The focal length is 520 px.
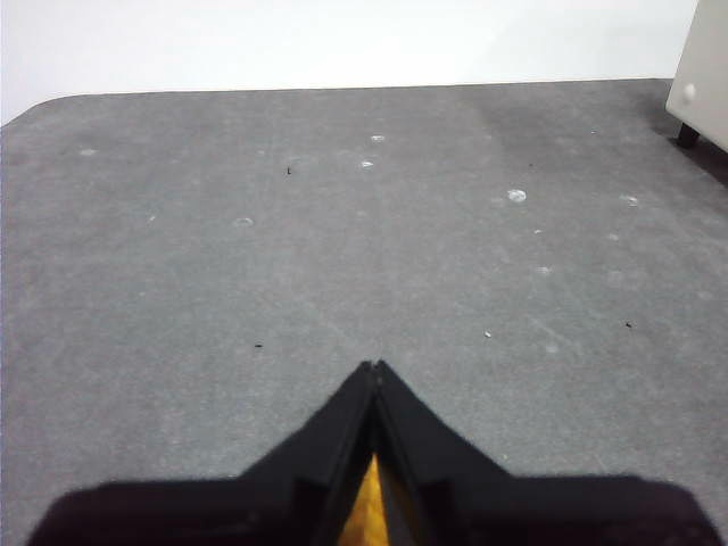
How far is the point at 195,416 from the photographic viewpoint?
0.840 feet

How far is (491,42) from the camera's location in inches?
27.73

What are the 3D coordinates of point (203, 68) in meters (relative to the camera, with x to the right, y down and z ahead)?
(-0.226, -0.274, 0.694)

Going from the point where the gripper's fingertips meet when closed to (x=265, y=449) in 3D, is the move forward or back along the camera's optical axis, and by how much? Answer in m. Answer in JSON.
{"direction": "forward", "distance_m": 0.117}

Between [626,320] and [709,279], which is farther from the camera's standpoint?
[709,279]

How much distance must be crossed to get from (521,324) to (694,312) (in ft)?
0.354

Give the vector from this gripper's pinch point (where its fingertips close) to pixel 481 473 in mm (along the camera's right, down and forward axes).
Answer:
(16, 1, -45)

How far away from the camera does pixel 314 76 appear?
71.1 cm

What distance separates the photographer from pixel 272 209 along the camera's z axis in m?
0.430

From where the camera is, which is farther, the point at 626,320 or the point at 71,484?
the point at 626,320

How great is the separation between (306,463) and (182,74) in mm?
725

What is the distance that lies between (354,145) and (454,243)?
0.214 m

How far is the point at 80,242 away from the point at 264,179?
0.162m

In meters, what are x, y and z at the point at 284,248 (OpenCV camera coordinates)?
(-0.064, -0.018, 0.380)

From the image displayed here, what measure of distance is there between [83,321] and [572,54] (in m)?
0.693

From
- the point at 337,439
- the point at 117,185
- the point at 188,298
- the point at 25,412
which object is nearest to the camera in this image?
the point at 337,439

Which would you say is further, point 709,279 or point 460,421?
point 709,279

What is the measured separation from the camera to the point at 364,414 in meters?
0.102

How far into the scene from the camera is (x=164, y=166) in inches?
19.74

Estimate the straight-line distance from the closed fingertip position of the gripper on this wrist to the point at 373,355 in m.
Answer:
0.167

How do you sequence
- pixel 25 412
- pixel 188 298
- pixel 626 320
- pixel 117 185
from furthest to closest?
pixel 117 185 > pixel 188 298 > pixel 626 320 > pixel 25 412

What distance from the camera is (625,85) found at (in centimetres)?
70.6

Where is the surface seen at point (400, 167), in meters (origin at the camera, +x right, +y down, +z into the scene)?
(0.027, -0.102, 0.499)

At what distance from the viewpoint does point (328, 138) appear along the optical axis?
0.562m

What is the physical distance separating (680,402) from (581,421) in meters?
0.055

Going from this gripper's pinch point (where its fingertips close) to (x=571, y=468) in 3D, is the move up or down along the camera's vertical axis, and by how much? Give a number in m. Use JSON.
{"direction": "down", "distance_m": 0.057}

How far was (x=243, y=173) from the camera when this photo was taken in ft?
1.602
